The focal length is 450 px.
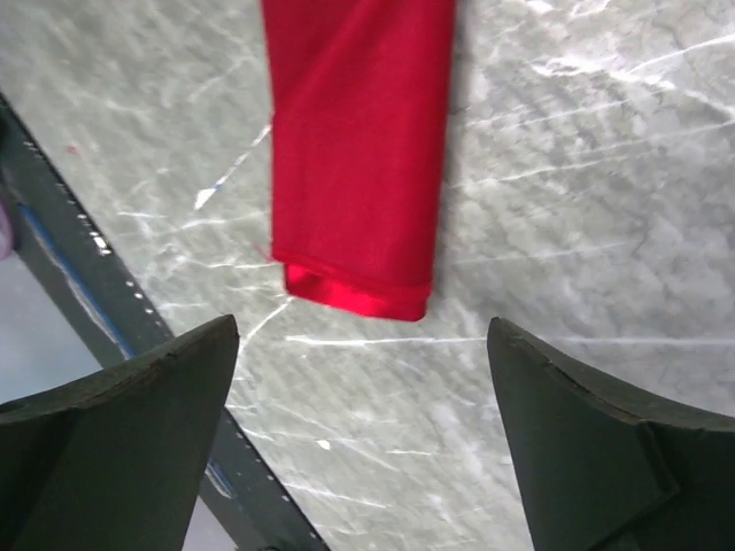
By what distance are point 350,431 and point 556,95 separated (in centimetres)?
22.2

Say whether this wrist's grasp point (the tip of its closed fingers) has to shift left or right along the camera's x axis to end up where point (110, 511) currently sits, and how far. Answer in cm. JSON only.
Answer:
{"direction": "left", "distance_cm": 4.3}

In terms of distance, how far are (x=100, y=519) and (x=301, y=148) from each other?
0.16 metres

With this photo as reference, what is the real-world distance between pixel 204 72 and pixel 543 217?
18.3 centimetres

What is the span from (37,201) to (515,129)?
370 mm

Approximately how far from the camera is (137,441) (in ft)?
0.30

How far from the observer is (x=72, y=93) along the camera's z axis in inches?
11.36

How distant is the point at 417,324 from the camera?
231 mm

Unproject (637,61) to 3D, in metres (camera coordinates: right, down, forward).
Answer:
(0.087, -0.070, 0.148)

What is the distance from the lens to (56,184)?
0.34m

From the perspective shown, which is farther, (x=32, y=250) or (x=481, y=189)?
(x=32, y=250)

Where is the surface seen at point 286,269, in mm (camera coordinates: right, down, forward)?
(-46, -2, 233)

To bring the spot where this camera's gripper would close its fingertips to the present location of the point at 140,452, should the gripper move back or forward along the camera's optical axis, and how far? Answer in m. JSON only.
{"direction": "back", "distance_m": 0.057}

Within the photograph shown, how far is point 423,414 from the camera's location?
0.25 metres

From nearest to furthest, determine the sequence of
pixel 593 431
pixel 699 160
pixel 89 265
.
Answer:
pixel 593 431 < pixel 699 160 < pixel 89 265

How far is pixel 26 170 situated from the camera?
1.132 ft

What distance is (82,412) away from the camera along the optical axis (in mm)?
75

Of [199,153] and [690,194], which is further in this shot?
[199,153]

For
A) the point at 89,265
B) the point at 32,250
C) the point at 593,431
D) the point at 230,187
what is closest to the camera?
the point at 593,431

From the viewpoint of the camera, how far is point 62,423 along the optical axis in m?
0.07

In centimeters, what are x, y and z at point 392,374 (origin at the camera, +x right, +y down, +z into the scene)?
(0.9, 5.7, 25.2)

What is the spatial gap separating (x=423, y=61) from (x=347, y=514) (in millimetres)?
301

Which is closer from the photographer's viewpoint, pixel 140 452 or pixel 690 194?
pixel 140 452

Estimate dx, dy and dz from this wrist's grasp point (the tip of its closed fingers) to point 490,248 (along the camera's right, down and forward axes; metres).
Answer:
(0.055, -0.029, 0.048)

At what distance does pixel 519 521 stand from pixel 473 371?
98 millimetres

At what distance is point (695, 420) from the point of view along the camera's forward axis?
68 mm

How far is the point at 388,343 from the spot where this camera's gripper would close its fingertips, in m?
0.10
